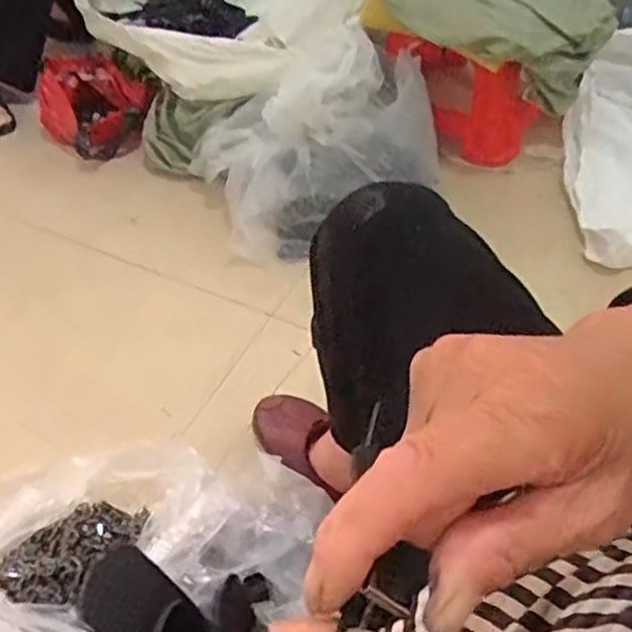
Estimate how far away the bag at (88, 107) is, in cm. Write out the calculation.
Edge pixels: (36, 96), (154, 96)
Actual size ≈ 23.1 cm
Size in the image = 154 - 36 = 118 px
Focal length ≈ 690 px
Depth = focal length · actual size / size in the image = 690 · 23.1 / 118 = 135.1 cm
